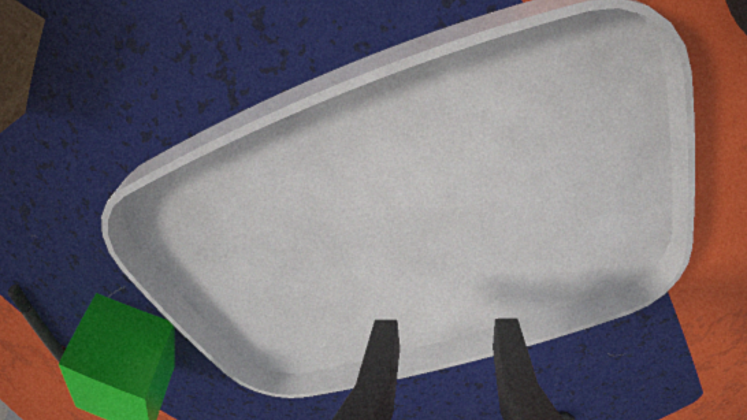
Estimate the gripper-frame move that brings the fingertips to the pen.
Measured from the fingertips in the gripper frame, the pen lies 8.5 in left, 1.4 in down and 0.7 in forward.

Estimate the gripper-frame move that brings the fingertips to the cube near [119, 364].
Measured from the fingertips in the gripper frame, the cube near [119, 364] lies 5.3 in left, 1.1 in down and 0.1 in back.

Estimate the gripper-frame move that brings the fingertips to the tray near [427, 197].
Measured from the fingertips in the gripper frame, the tray lies 0.2 in left, 1.4 in up and 0.9 in forward.

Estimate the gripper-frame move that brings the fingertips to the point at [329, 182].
Measured from the fingertips in the gripper frame, the point at [329, 182] lies 1.4 in left, 1.7 in up and 0.8 in forward.

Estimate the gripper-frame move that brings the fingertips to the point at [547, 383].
Measured from the fingertips in the gripper frame, the point at [547, 383] lies 2.1 in right, 3.3 in down and 2.0 in forward.

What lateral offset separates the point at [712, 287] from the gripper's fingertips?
Relative to the jaws, the side-to-side position of the point at [712, 287] is 5.0 in right.

